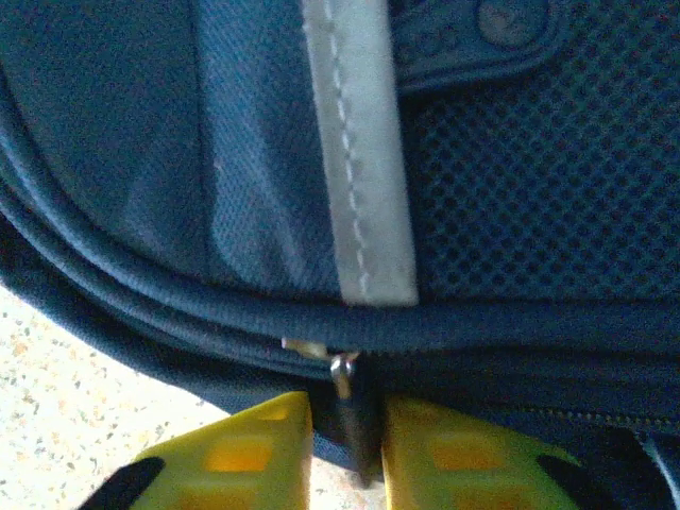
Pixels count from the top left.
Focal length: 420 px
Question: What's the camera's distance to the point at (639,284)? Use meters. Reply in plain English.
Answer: The depth is 0.059 m.

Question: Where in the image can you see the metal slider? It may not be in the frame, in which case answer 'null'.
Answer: (342,368)

